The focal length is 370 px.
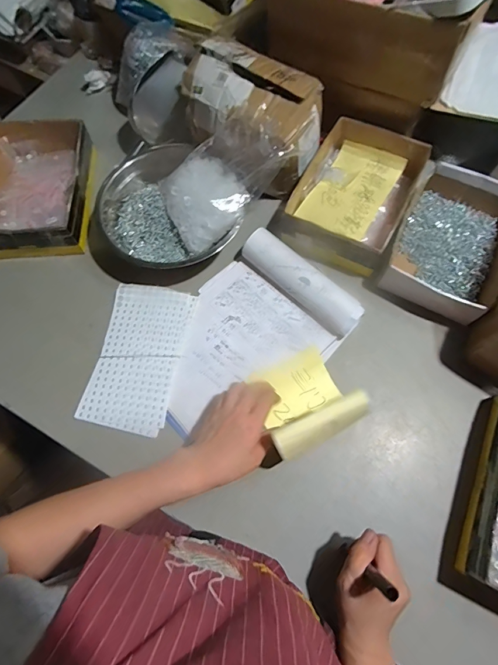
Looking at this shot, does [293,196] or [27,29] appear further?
[27,29]

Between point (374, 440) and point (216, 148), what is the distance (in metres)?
0.52

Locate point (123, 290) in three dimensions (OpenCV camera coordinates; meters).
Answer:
(-0.211, -0.070, 0.619)

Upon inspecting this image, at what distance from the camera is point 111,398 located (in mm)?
557

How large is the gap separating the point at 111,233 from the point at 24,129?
290mm

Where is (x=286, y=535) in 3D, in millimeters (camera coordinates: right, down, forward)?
(50, 270, 490)

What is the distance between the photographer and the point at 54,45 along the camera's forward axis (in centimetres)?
88.5

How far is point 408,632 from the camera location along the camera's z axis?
443mm

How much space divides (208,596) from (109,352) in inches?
15.65

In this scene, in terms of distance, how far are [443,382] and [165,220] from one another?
0.51 m

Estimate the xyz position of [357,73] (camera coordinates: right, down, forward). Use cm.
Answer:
(17.4, -41.5, 58.9)

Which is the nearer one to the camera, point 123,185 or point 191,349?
point 191,349

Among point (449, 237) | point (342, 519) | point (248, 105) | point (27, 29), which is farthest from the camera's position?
point (27, 29)

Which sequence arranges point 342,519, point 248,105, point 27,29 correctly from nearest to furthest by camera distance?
point 342,519, point 248,105, point 27,29

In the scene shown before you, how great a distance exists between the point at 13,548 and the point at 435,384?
0.56m

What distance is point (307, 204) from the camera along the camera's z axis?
2.124ft

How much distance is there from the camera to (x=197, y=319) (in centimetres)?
59.5

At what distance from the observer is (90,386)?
0.56 metres

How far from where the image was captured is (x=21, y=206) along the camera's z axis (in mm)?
684

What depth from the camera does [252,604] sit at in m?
0.28

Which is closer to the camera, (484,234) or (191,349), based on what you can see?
(191,349)

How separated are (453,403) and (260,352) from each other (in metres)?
0.30

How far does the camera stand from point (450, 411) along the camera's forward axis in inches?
21.28
